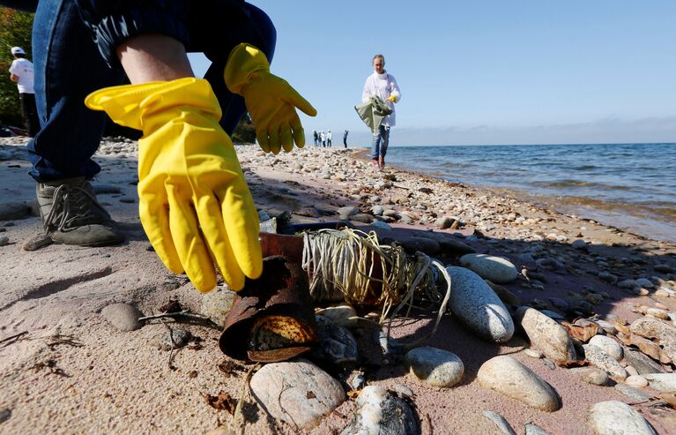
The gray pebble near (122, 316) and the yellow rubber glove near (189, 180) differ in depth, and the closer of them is the yellow rubber glove.
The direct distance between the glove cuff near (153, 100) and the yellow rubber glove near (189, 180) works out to 3.3 in.
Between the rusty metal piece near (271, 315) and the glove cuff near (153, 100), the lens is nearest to the glove cuff.
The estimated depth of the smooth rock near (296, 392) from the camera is 18.1 in.
